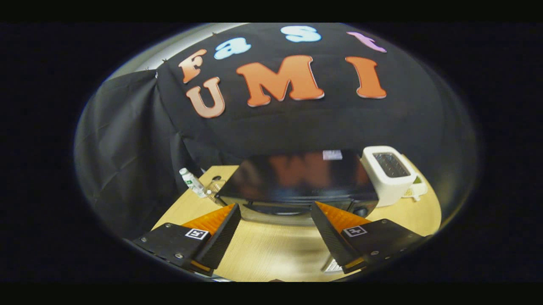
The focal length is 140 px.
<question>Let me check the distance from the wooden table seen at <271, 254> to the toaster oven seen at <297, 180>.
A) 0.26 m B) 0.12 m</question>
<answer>A)</answer>
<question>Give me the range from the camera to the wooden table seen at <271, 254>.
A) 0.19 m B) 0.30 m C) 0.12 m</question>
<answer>B)</answer>
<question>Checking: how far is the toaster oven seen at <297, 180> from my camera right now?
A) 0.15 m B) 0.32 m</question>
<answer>B)</answer>
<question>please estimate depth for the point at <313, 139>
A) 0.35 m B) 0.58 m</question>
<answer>B)</answer>
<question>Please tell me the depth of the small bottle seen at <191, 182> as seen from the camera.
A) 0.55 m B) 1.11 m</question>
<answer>A)</answer>
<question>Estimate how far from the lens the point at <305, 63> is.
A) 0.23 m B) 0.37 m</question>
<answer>B)</answer>
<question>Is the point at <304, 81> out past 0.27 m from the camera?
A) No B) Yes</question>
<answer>B)</answer>
